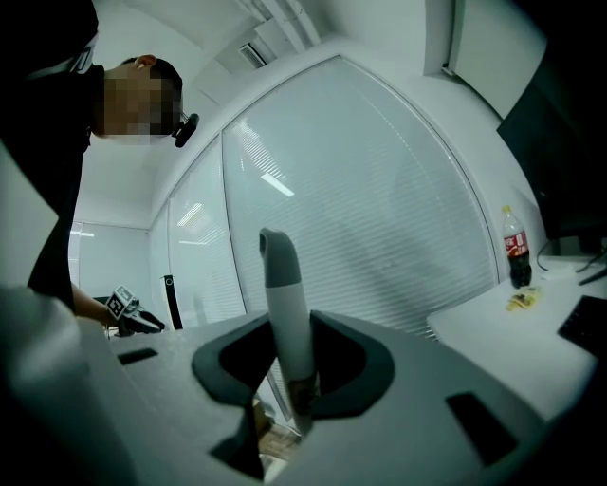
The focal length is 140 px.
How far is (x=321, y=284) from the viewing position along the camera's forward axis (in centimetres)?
57.4

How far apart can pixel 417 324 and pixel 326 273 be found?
399mm

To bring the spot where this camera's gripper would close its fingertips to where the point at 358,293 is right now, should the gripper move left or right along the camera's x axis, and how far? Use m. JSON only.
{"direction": "right", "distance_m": 0.221}

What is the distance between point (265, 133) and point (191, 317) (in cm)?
162.4

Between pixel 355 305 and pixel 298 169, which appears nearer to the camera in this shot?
pixel 355 305

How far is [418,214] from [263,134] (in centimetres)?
93.1

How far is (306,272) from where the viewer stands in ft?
1.976

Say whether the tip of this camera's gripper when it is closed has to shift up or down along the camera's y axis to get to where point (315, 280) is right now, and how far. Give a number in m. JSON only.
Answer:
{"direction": "down", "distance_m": 0.105}

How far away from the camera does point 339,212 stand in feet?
1.807

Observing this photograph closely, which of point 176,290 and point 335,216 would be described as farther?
point 176,290

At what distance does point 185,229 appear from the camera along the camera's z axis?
1.103 metres

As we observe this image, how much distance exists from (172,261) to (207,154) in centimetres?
116.8

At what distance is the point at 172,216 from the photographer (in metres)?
1.295

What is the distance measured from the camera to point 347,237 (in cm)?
53.4

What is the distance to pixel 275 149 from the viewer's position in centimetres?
70.1

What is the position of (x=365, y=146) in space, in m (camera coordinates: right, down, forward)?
(0.267, -0.401, 0.505)

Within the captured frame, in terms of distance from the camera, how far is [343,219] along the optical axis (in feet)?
1.778

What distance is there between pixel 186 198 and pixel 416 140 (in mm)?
1747

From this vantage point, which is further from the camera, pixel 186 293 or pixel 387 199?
pixel 186 293

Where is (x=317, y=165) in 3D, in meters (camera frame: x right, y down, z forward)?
(0.070, -0.346, 0.596)

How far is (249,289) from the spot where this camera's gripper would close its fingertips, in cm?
71.5

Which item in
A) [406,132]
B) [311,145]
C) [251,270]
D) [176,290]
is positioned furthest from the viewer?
[176,290]

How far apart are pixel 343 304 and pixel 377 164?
0.568 m

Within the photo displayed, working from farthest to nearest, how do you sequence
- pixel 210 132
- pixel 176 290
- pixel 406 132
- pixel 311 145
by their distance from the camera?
pixel 176 290 → pixel 210 132 → pixel 311 145 → pixel 406 132

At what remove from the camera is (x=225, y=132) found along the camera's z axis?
37.19 inches

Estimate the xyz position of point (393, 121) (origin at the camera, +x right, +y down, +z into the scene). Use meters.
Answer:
(0.398, -0.529, 0.448)

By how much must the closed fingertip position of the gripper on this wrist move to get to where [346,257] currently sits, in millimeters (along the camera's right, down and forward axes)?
(179, 5, 426)
